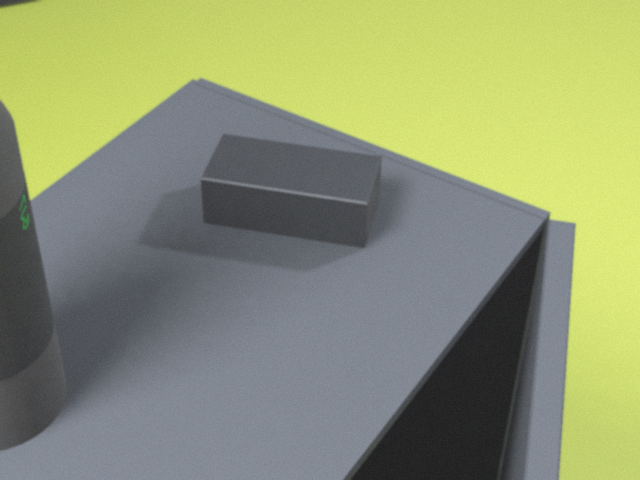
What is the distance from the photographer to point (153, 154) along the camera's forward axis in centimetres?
62.5

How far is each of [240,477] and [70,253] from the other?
0.533ft

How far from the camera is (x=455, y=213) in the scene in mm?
590

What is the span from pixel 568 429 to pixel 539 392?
2.346 feet

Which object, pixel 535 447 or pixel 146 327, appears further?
pixel 146 327

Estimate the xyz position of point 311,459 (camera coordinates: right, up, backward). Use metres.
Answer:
(-0.004, -0.090, -0.470)

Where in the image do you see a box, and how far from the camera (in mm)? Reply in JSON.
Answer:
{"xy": [292, 190], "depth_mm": 555}

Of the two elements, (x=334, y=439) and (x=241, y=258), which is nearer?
(x=334, y=439)

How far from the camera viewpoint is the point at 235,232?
0.577 m

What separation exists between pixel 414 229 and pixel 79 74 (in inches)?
46.82

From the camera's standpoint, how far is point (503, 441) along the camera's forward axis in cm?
70.6

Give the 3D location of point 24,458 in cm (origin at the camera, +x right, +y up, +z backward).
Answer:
(-12.1, -9.0, -46.8)

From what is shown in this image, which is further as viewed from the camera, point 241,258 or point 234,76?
point 234,76

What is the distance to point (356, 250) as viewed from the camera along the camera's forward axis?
1.862 ft

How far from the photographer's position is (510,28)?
178.9cm

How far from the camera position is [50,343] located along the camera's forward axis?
0.464 m

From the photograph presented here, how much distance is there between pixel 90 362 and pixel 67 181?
13.4 centimetres

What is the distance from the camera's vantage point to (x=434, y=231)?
579 millimetres
